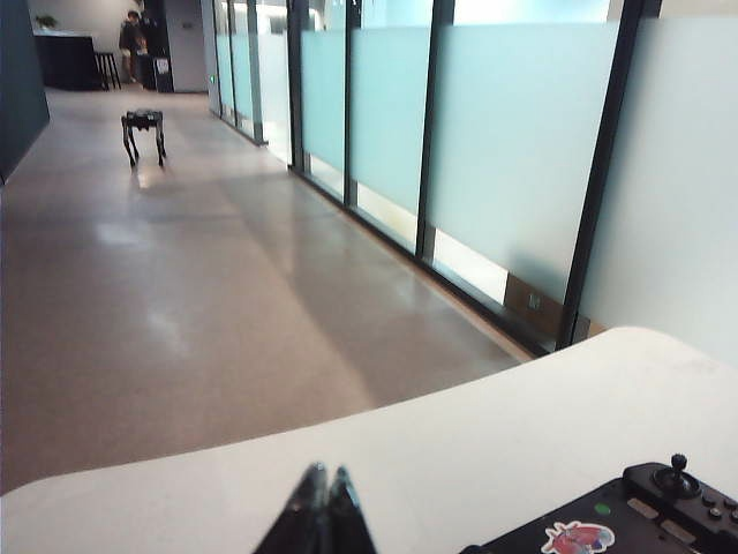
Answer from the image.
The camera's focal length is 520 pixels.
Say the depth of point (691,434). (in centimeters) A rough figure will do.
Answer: ~48 centimeters
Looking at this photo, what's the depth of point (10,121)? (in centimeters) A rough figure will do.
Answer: ~349 centimeters
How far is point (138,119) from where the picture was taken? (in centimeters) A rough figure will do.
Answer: ~375 centimeters
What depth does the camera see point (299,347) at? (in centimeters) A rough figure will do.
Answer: ~184 centimeters
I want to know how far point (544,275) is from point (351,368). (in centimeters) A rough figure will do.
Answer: ~73 centimeters
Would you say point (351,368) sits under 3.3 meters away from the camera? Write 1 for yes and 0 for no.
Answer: 1
